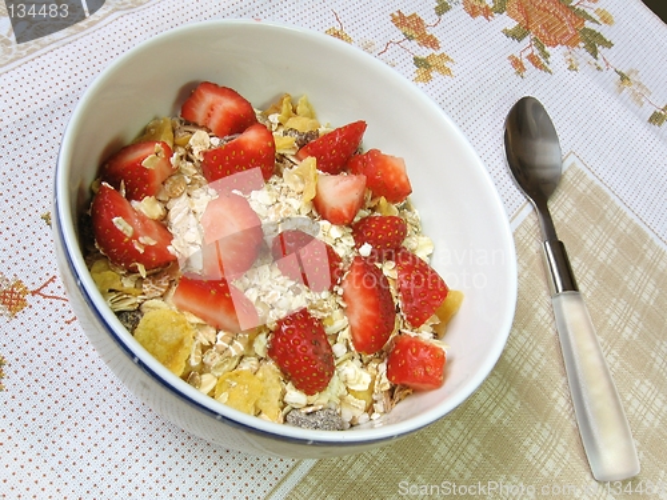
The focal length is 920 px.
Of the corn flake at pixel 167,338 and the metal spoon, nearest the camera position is the corn flake.
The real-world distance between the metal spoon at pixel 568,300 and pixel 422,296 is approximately 85 mm.
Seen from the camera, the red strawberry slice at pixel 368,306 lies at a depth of 295 mm.
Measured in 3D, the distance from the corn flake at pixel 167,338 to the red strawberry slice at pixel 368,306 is 65 mm.
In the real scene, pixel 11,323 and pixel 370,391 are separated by 118 mm, point to point.
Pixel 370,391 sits 298 mm from the camera.
